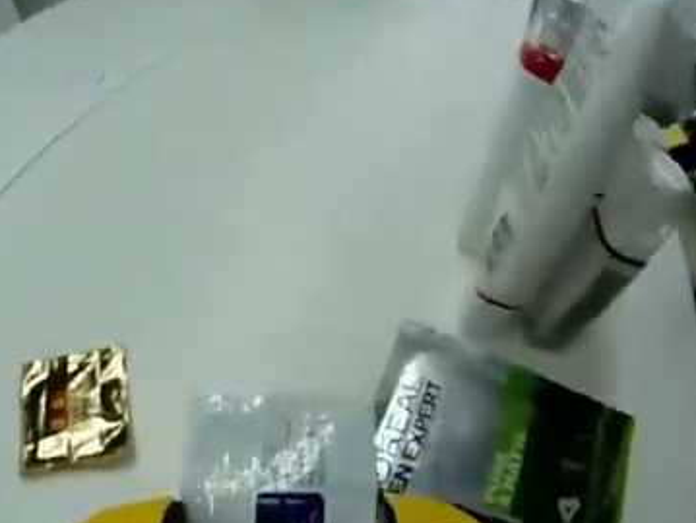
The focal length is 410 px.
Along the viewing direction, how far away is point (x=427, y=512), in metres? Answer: 0.089 metres
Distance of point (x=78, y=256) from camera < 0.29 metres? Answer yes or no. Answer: Yes
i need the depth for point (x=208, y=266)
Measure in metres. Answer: 0.220 metres
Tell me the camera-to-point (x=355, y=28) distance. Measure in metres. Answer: 0.481 metres
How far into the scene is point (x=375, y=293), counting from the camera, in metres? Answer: 0.221 metres
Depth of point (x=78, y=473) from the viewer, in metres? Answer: 0.139 metres
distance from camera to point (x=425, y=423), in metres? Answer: 0.176 metres
